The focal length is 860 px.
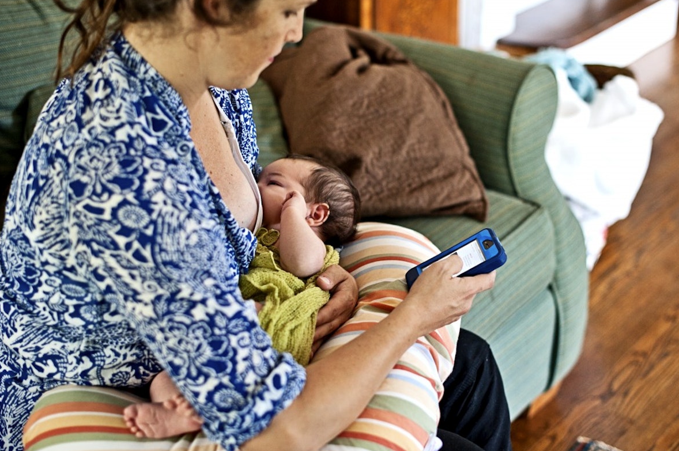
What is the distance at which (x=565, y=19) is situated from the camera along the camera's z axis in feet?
11.7

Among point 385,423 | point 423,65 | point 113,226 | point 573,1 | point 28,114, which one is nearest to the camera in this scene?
point 113,226

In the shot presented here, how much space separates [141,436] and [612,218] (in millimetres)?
1695

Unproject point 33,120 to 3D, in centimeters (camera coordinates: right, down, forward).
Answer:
(-56, -19, 159)

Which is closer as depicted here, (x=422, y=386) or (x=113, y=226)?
(x=113, y=226)

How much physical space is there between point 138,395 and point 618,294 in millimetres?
1574

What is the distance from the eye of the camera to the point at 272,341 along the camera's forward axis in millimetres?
1101

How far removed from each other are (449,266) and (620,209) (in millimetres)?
1345

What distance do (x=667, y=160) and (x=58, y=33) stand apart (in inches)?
84.0

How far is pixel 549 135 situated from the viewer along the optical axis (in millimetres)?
2208

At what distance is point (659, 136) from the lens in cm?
314

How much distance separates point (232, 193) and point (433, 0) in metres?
1.88

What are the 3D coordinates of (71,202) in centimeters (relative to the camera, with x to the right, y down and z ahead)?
(-27, -2, 89)

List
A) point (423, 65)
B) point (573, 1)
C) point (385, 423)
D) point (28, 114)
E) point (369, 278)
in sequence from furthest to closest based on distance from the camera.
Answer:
1. point (573, 1)
2. point (423, 65)
3. point (28, 114)
4. point (369, 278)
5. point (385, 423)

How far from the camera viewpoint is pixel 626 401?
1.93 m

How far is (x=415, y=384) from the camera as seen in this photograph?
1094mm

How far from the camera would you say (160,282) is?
88 centimetres

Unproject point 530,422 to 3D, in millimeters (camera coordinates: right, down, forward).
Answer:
(420, 435, 1901)

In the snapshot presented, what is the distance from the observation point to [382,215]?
1.73 meters

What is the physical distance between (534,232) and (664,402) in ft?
1.73

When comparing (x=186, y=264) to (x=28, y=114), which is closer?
(x=186, y=264)

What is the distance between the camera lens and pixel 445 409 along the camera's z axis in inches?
52.9

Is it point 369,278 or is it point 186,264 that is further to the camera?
point 369,278
